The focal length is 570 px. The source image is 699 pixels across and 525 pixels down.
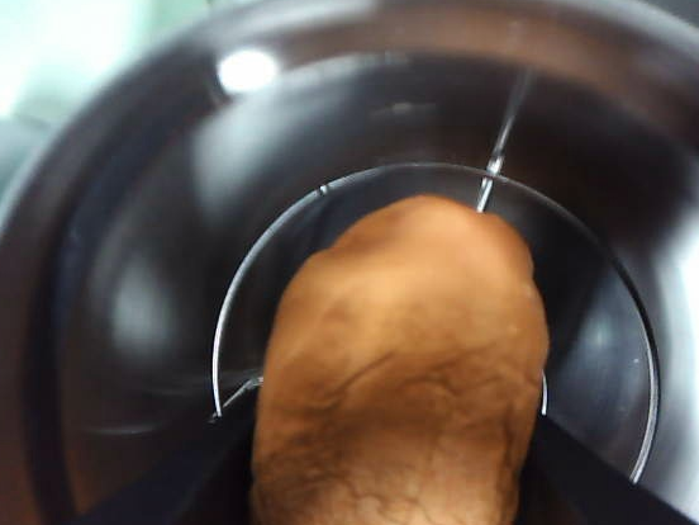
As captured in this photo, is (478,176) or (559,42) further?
(478,176)

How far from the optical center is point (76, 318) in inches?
5.66

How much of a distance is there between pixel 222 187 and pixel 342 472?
0.080 meters

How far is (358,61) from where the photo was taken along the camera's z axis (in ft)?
0.354

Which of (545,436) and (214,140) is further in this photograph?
(214,140)

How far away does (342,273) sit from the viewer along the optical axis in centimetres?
9.2

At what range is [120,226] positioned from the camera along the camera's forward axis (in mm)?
149

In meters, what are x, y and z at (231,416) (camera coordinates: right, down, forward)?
(-0.022, 0.028, 0.105)

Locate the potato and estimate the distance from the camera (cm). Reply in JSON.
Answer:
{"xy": [404, 396], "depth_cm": 8.6}

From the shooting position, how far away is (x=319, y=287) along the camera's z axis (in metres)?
0.093

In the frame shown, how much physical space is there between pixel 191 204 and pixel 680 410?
0.410 ft

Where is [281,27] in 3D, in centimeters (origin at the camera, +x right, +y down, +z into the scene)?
(-1.3, -4.6, 11.3)

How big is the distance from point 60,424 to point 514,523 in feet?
0.318

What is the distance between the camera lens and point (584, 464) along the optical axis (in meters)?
0.084

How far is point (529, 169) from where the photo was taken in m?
0.121

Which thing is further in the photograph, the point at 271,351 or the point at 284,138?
the point at 284,138

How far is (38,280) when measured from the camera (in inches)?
5.16

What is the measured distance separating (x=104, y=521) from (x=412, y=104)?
8.8cm
